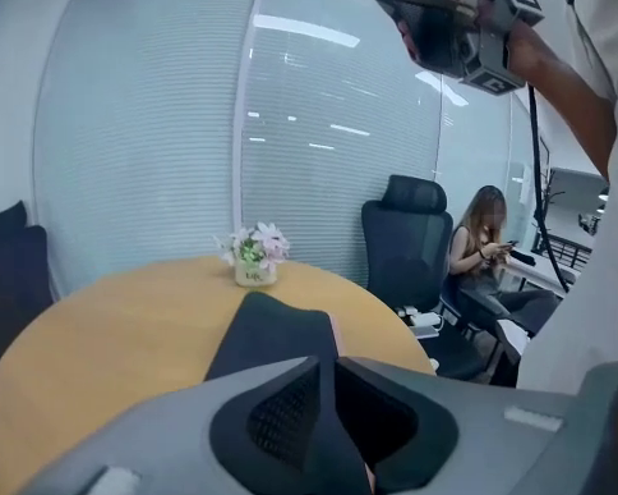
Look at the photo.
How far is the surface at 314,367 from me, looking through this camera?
around 0.090 meters
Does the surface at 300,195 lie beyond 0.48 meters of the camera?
yes
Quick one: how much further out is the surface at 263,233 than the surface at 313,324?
around 0.115 meters
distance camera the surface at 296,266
around 0.743 meters
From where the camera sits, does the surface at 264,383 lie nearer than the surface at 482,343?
yes
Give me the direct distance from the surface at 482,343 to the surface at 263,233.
around 1.465 meters
